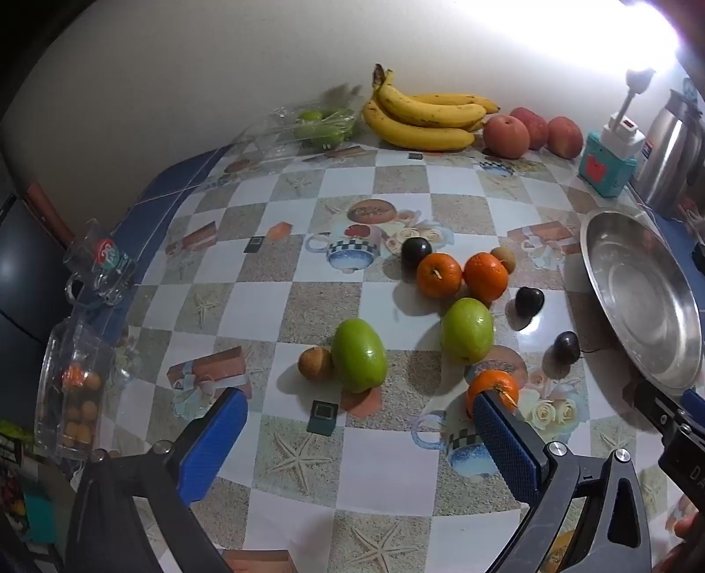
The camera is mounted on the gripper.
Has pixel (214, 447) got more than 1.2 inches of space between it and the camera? yes
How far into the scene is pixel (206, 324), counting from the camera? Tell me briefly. Roughly 9.4 inches from the viewpoint.
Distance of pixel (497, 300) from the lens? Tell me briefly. Somewhere near 8.3 inches.
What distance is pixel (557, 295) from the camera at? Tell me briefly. Pixel (557, 295) sits about 8.0 inches away.
